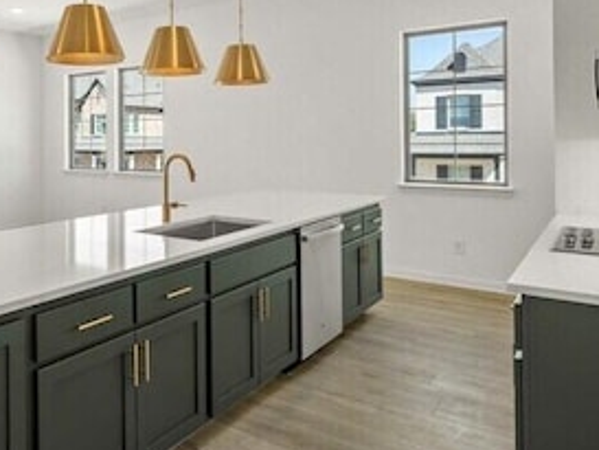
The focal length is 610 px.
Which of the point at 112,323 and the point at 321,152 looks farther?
the point at 321,152

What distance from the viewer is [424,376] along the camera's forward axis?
381 centimetres

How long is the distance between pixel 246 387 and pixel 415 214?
3.28 metres

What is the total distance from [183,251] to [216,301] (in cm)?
36

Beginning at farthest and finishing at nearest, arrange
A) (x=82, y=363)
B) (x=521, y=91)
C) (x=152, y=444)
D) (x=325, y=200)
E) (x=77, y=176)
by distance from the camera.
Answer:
(x=77, y=176) → (x=521, y=91) → (x=325, y=200) → (x=152, y=444) → (x=82, y=363)

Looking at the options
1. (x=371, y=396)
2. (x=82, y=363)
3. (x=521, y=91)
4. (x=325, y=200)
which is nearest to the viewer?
(x=82, y=363)

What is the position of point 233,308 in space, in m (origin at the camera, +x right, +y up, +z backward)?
(-0.33, -0.38, -2.94)

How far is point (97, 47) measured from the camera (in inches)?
101

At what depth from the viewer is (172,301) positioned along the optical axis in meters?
2.46

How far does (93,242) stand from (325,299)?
168cm

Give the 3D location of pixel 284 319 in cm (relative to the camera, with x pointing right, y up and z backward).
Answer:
(-12, -49, -344)

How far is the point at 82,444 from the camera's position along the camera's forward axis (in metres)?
2.08

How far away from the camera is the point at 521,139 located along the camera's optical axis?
5525mm

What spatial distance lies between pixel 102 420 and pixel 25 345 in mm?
513

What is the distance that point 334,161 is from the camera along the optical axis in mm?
6260

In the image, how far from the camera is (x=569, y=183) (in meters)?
3.95

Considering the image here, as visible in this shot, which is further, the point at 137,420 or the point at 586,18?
the point at 586,18

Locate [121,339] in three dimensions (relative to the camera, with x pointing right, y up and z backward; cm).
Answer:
(-65, -41, -219)

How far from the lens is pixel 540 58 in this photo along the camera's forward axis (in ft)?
17.6

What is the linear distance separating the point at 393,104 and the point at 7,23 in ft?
15.9

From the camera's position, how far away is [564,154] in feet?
13.0

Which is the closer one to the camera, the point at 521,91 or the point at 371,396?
the point at 371,396

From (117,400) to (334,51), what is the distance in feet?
15.3
